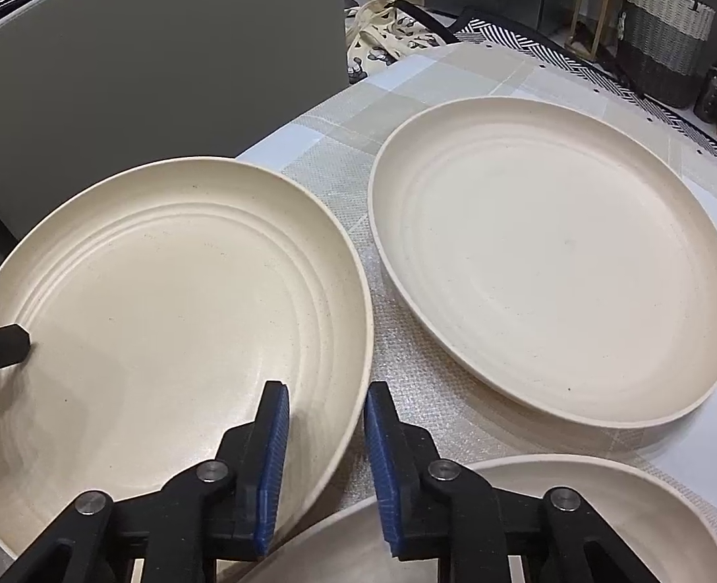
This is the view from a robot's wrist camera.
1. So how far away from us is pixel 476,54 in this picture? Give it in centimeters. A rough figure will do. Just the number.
29
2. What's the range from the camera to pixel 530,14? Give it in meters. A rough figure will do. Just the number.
1.08
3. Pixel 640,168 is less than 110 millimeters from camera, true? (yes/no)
no
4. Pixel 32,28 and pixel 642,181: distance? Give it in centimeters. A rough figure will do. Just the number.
40
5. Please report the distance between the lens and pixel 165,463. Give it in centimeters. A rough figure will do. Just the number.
12
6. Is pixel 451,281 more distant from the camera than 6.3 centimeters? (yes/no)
yes
